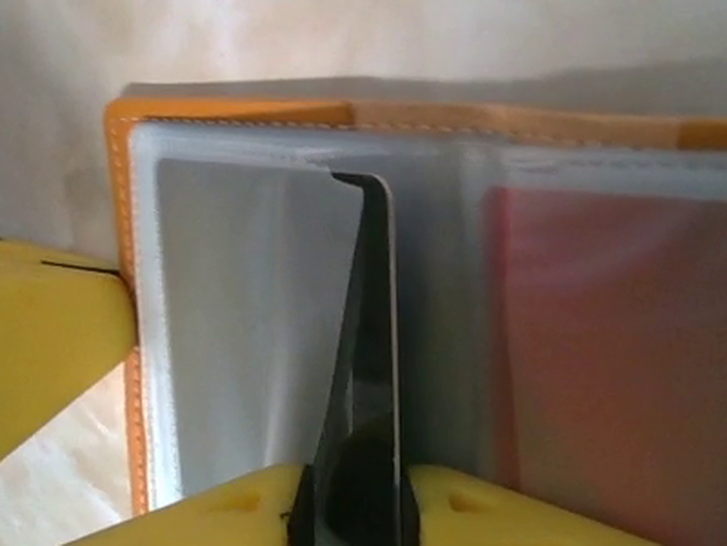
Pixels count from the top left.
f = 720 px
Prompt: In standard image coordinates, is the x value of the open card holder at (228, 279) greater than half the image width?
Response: No

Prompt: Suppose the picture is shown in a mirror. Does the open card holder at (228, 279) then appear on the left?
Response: No

